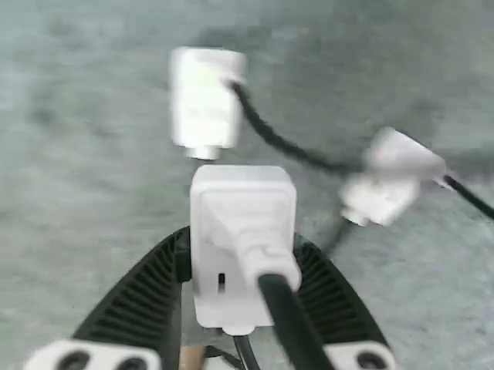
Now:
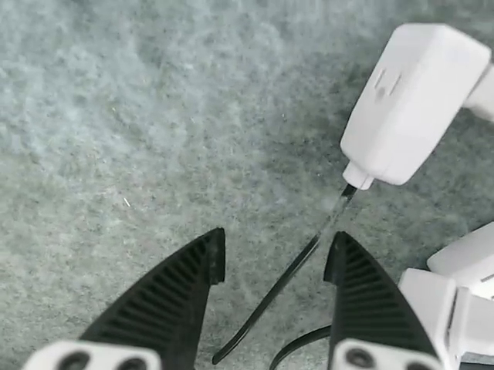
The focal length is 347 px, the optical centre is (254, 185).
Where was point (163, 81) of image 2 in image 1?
[109, 146]
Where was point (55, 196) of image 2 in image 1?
[75, 248]
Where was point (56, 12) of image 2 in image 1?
[34, 131]
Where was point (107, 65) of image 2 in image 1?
[74, 150]
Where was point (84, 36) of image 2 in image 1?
[54, 139]
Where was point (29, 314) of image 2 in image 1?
hidden
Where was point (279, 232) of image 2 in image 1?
hidden
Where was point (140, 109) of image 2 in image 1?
[103, 169]
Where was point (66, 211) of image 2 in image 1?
[85, 256]
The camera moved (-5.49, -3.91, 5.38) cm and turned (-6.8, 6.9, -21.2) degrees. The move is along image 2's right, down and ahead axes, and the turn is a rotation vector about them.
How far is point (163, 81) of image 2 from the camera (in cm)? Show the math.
Same point in image 1: (109, 146)
Lens distortion: small
Corrected for the turn = (109, 146) rotated by (6.8, -6.9, 21.2) degrees = (87, 38)
Parallax in x = 87 - 163 = -76 px
Pixels from centre = 87 - 254 = -167 px
Depth = (focal length * move right - pixels from centre * move ahead) / parallax = (347 * (-5.49) - (-167) * 5.38) / (-76) = (-1905.03 - (-898.46)) / (-76) = -1006.57 / (-76) = 13.2 cm
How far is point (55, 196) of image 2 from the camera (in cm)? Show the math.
Same point in image 1: (75, 248)
Lens distortion: small
Corrected for the turn = (75, 248) rotated by (6.8, -6.9, 21.2) degrees = (16, 129)
Parallax in y = 129 - 196 = -67 px
Pixels from centre = 129 - 185 = -56 px
Depth = (focal length * move down - pixels from centre * move ahead) / parallax = (347 * (-3.91) - (-56) * 5.38) / (-67) = (-1356.77 - (-301.28)) / (-67) = -1055.49 / (-67) = 15.8 cm
